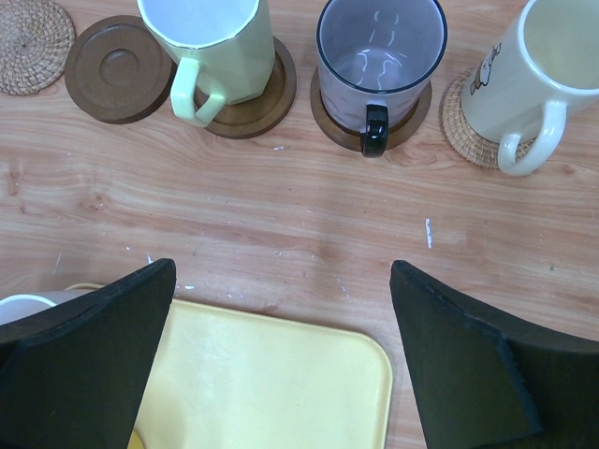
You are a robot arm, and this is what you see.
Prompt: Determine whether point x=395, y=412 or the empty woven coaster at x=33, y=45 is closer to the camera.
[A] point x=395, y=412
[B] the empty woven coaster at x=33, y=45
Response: A

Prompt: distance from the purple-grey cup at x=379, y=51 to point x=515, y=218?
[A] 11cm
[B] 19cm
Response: B

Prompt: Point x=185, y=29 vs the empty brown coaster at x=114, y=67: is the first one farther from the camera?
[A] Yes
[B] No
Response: B

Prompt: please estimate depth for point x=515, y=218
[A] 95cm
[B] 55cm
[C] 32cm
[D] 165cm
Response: C

